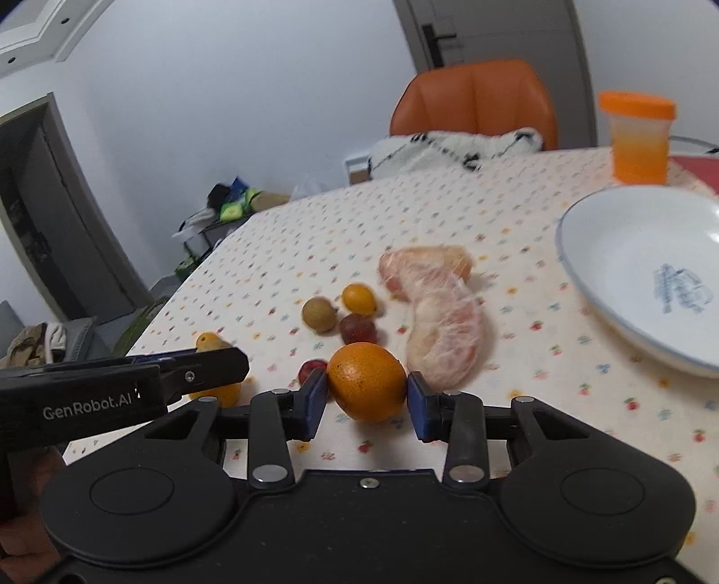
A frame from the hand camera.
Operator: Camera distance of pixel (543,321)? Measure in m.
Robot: Depth: 0.2 metres.
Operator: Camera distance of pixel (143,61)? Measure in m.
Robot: Depth: 1.4 metres.
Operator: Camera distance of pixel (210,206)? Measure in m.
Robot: Depth: 1.8 metres.
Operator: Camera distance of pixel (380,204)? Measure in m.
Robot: Depth: 0.4 metres.
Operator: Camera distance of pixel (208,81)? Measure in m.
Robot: Depth: 1.4 metres.
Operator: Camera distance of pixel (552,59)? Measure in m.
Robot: Depth: 1.1 metres.
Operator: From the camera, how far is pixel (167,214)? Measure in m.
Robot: Estimated at 2.0 metres.
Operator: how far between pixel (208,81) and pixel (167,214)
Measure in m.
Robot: My estimate is 1.0 metres.
